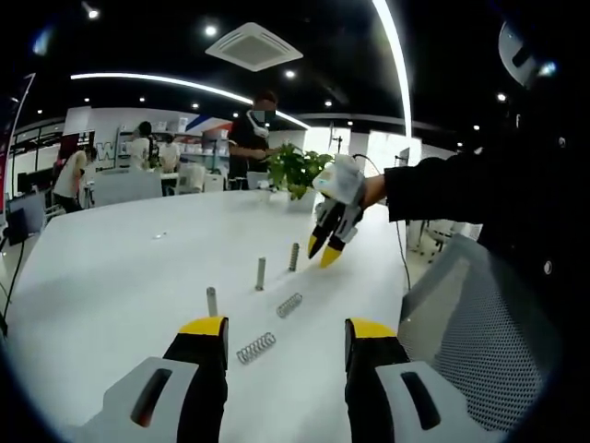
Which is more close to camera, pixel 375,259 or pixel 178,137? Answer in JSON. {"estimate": "pixel 375,259"}
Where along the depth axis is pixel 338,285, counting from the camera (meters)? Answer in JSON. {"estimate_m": 0.36}
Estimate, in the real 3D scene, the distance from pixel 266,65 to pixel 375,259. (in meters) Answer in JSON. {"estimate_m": 3.18}
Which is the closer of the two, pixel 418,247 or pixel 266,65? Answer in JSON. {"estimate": "pixel 266,65"}
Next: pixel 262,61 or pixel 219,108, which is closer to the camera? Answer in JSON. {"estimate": "pixel 262,61"}
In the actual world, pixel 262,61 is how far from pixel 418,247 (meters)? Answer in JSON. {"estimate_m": 4.31}
